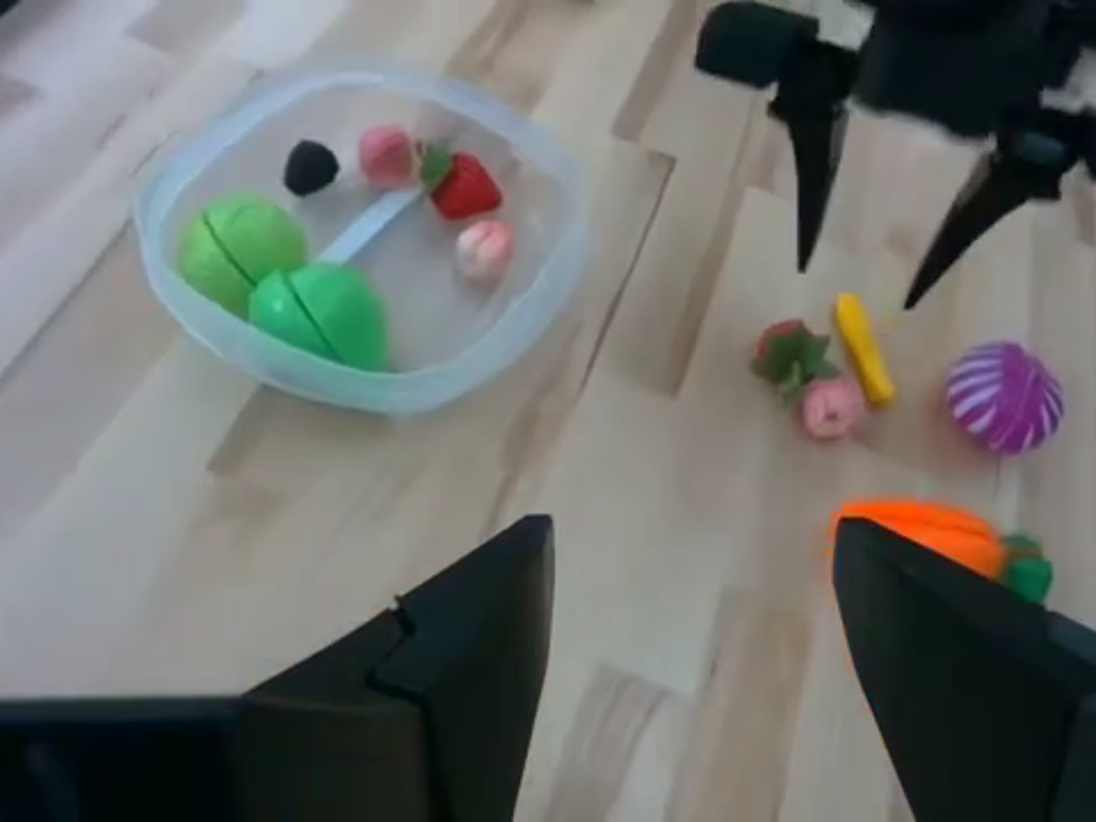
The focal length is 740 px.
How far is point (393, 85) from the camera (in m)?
0.362
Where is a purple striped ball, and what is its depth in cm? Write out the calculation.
Pixel: (1005, 398)
Edge pixels: (963, 356), (1047, 440)
Size in the image = sqrt((1047 - 963)^2 + (440 - 356)^2) = 119 px
Real size ≈ 5.5 cm
Depth = focal length * real size / size in the image = 740 * 5.5 / 119 = 34.2 cm
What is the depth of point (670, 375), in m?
0.359
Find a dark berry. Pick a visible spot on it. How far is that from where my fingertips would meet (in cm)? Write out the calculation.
Where the fingertips would meet: pixel (698, 548), depth ≈ 11.0 cm
Dark berry: pixel (311, 170), depth ≈ 35.3 cm
Ahead = object depth - fingertip depth = 35.3 - 11.0 = 24.3 cm
Right of the fingertips ≈ -16.3 cm
Down from the fingertips ≈ -13.8 cm
Straight-line distance = sqrt(ahead^2 + right^2 + down^2) = sqrt(24.3^2 + (-16.3)^2 + (-13.8)^2) = 32.4 cm
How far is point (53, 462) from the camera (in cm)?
28.9
